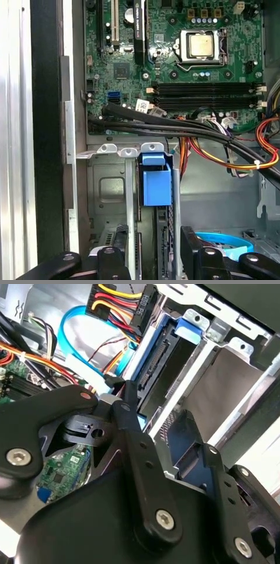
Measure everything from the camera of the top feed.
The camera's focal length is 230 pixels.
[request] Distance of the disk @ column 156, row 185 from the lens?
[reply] roughly 6.8 in
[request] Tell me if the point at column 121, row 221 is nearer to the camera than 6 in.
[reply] no
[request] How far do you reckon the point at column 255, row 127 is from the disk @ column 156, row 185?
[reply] roughly 7.9 in
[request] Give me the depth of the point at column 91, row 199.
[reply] roughly 12.7 in
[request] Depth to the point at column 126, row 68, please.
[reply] roughly 12.3 in
